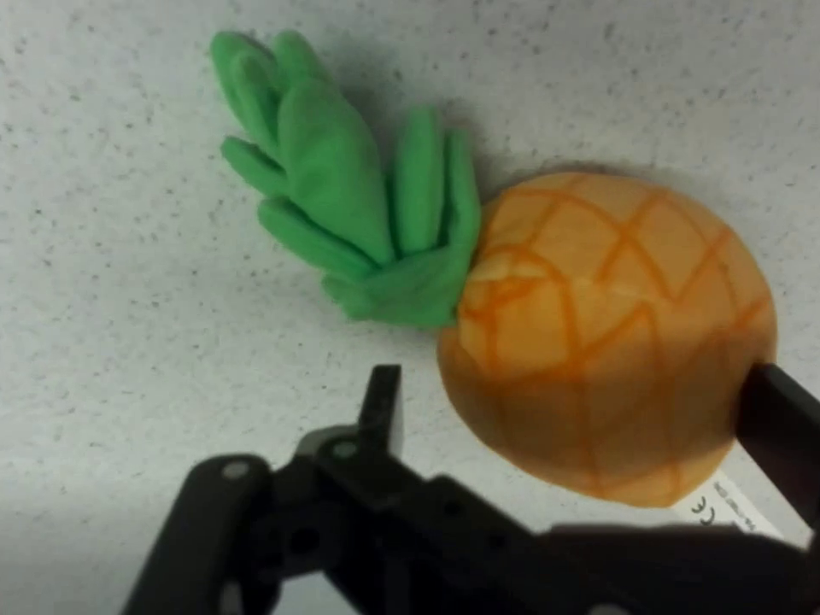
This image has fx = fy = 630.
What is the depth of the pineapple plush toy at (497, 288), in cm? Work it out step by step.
Physical span ≈ 12.8 cm
Opposite edges: (255, 187), (738, 389)
Apparent span = √((738 − 255)² + (389 − 187)²) = 524 px
Distance from the camera = focal length × physical span / apparent span = 630 × 12.8 / 524 = 15.4 cm
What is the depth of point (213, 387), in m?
0.226
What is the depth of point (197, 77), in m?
0.156
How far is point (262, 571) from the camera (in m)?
0.112
